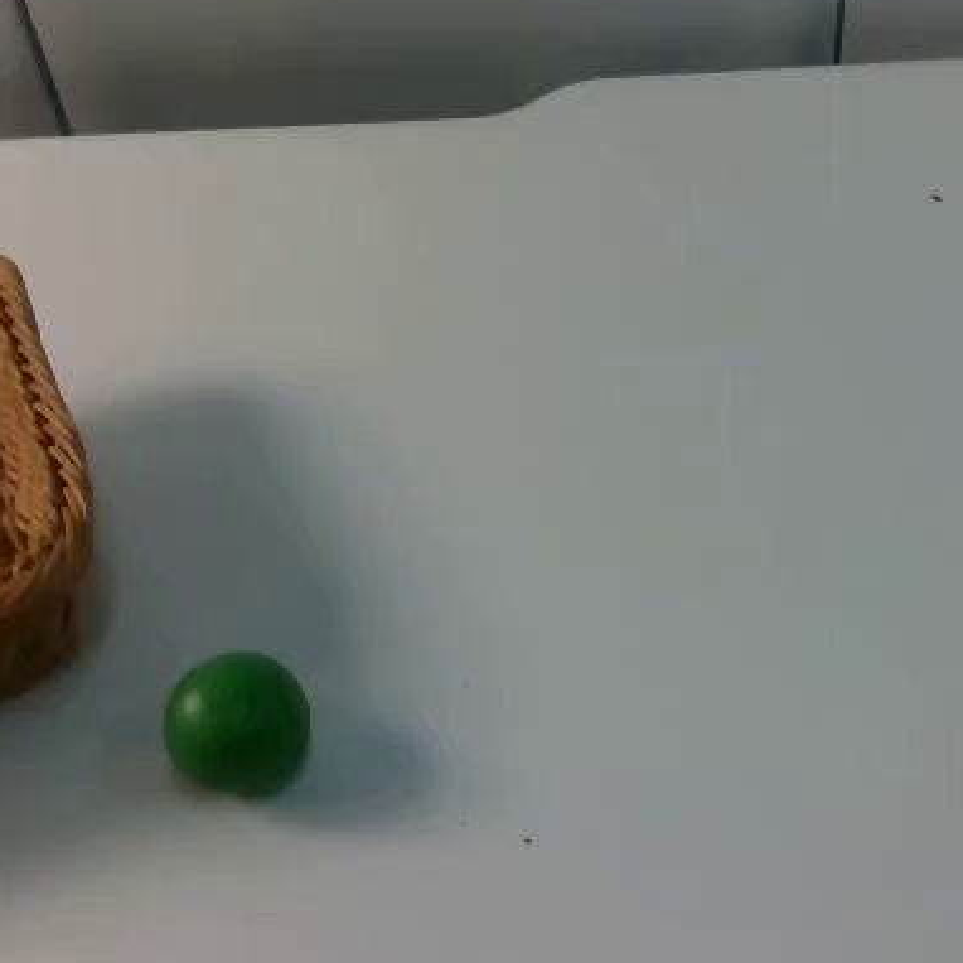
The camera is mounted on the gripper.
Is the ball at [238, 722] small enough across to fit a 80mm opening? yes
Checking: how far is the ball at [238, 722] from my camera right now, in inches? 18.0
